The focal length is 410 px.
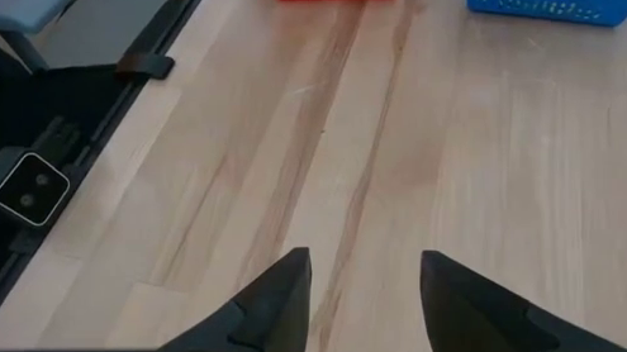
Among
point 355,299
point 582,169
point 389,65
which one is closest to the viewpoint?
point 355,299

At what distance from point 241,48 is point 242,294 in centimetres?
36.2

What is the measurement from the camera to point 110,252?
11.82 inches

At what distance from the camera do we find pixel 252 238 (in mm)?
287

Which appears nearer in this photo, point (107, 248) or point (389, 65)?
point (107, 248)

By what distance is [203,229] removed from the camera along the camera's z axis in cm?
29.8

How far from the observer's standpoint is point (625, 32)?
0.336 m

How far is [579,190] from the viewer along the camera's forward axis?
26.5 centimetres

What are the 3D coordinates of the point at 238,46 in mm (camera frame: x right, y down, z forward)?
(-72, -125, 407)

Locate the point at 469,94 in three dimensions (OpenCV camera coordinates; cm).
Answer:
(12.4, -6.5, 32.6)

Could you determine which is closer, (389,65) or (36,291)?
(36,291)

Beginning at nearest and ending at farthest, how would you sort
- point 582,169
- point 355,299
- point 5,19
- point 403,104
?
point 355,299 < point 582,169 < point 403,104 < point 5,19

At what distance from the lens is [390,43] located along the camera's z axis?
1.227 feet

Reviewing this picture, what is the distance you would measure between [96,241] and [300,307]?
0.274m

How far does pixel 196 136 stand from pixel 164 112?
48 mm

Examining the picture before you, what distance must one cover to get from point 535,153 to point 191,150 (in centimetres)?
26.3

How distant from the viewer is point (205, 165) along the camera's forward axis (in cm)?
33.1

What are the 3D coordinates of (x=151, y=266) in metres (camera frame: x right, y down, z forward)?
(-0.113, 0.063, 0.289)

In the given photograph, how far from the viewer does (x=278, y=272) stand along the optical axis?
88mm

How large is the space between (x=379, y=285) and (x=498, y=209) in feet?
0.312

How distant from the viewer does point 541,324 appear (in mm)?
65

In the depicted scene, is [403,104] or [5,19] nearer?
[403,104]

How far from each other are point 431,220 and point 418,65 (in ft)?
0.490
